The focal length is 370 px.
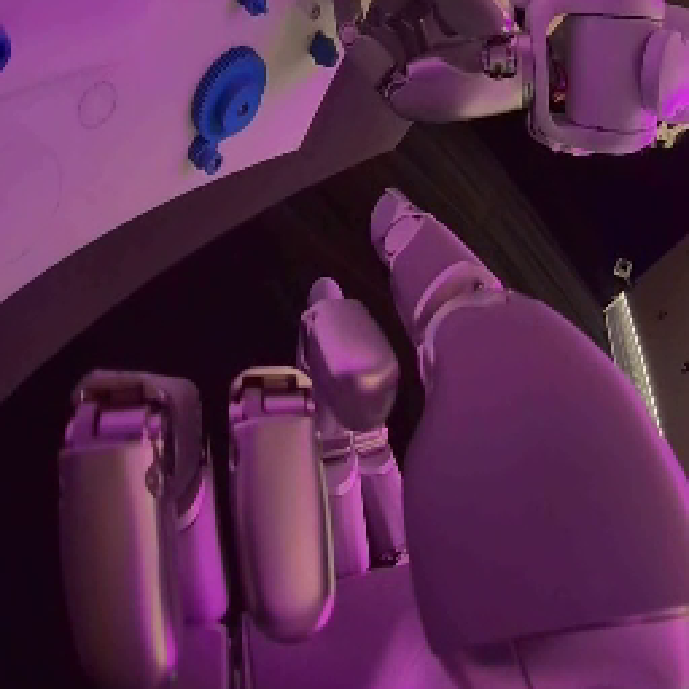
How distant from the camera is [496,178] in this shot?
2150mm

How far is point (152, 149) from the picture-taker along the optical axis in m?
0.22

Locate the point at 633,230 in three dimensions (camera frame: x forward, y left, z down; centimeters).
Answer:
(198.3, -202.6, -68.7)

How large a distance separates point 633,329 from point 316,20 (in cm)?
244.9

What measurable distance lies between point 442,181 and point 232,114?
157.9 centimetres

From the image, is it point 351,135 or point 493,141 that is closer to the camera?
point 351,135

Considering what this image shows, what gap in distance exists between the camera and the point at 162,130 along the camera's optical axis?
0.708 ft

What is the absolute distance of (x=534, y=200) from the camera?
7.168 feet

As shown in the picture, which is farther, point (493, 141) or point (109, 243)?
point (493, 141)

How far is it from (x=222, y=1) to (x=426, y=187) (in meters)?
1.44

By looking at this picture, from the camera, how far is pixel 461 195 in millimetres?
1703

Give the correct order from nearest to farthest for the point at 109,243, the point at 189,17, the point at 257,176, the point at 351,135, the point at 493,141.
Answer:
the point at 189,17 < the point at 109,243 < the point at 257,176 < the point at 351,135 < the point at 493,141

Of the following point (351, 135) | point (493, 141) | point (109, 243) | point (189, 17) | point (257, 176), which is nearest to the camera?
point (189, 17)

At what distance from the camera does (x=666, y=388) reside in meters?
1.37

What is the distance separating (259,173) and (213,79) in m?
0.18

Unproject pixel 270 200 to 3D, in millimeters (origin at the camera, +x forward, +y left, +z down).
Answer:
(458, 99, -147)

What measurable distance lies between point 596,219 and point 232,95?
2646mm

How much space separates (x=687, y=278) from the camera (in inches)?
63.31

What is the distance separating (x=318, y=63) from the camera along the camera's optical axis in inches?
10.98

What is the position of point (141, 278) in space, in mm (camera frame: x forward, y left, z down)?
(318, 192, -49)

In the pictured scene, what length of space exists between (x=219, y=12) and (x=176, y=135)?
0.08 m

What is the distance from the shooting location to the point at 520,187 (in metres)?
2.19
